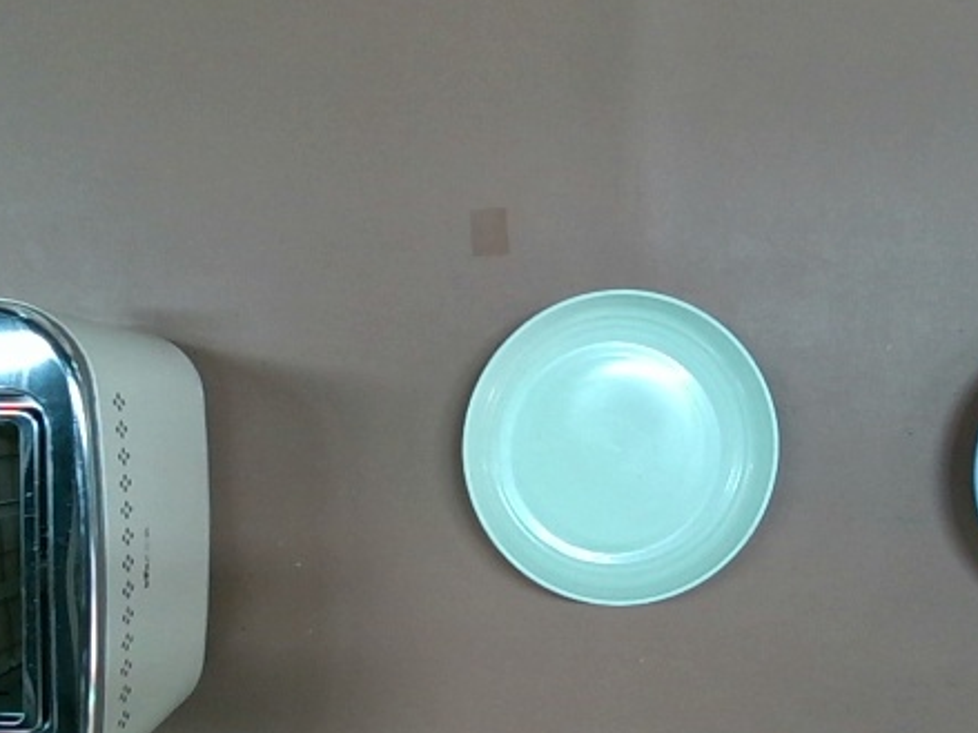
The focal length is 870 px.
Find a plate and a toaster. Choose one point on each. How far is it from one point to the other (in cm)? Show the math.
Plate: pixel (620, 417), depth ≈ 56.0 cm
Toaster: pixel (47, 435), depth ≈ 38.6 cm
Gap across the image ≈ 28.6 cm
Depth gap = 56.0 − 38.6 = 17.4 cm
Distance = √(gap across the image² + depth gap²) = √(28.6² + 17.4²) = 33.5 cm
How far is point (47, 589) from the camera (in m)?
0.39
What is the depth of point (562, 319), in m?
0.54
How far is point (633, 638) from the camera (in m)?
0.57
